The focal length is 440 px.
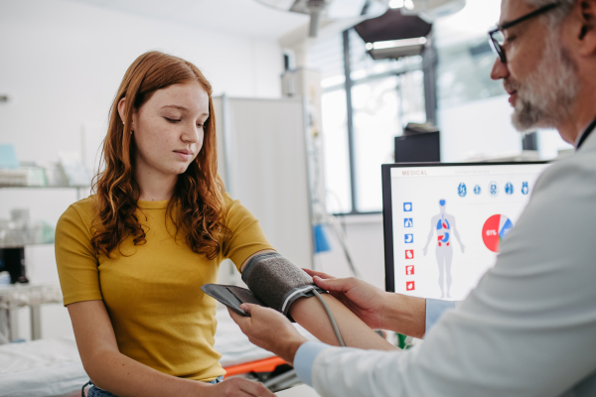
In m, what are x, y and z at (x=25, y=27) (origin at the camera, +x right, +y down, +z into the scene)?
(-2.20, -1.38, 3.55)

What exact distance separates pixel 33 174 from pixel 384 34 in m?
2.07

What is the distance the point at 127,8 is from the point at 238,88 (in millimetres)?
1317

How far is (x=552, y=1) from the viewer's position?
0.64 metres

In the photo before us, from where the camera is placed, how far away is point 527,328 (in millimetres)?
508

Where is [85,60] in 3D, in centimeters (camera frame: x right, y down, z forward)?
(-184, -121, 384)

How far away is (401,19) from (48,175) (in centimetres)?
214

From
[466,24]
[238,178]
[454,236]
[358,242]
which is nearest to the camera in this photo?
[454,236]

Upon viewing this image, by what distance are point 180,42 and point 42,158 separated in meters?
1.73

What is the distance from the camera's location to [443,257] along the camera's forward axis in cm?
126

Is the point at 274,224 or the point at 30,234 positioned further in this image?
the point at 274,224

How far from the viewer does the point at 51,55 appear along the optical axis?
3672 millimetres

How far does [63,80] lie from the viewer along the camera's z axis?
3.71 metres

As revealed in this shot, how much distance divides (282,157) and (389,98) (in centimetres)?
183

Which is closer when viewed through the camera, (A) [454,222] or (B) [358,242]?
(A) [454,222]

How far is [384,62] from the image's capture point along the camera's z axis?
4.49 meters

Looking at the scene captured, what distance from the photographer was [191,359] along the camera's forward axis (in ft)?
3.48

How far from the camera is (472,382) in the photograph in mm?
521

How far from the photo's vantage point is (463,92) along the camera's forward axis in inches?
160

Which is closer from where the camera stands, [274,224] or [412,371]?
[412,371]

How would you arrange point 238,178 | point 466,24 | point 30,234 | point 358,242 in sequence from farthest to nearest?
1. point 358,242
2. point 466,24
3. point 238,178
4. point 30,234

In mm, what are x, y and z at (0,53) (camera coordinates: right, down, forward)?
(-2309, -1129, 3424)

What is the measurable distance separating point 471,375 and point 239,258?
28.3 inches
